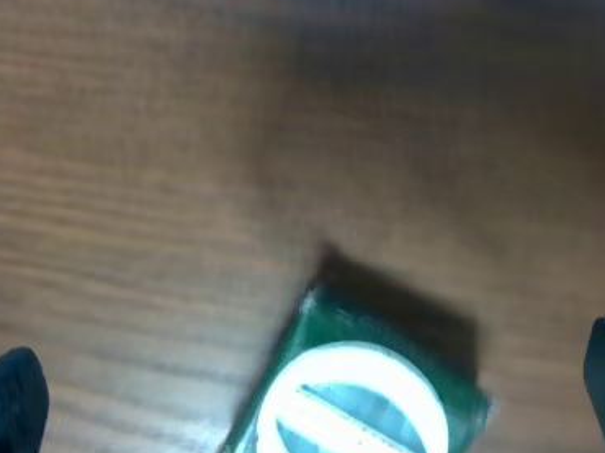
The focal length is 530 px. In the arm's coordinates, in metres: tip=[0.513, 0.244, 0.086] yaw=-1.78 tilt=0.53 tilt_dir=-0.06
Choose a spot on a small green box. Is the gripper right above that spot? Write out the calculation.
Small green box: pixel (363, 416)
Where the gripper would land: (318, 323)
Gap right in the picture ≈ 0.014 m
Gap up in the picture ≈ -0.026 m
Picture right, in the arm's axes = (cos(yaw), sin(yaw)) = (cos(-1.78), sin(-1.78)) = (-0.208, -0.978)
Picture up, in the arm's axes = (-sin(yaw), cos(yaw)) = (0.978, -0.208)
Move = gap right × picture right + gap up × picture up = 0.014 × (-0.208, -0.978) + (-0.026) × (0.978, -0.208) = (-0.028, -0.008) m
Goal = tip + move = (0.513, 0.244) + (-0.028, -0.008) = (0.485, 0.236) m
Length of the move = √((-0.028)² + (-0.008)²) = 0.029 m
Lined up (within 0.02 m)? 0.029 ≥ 0.02, so no
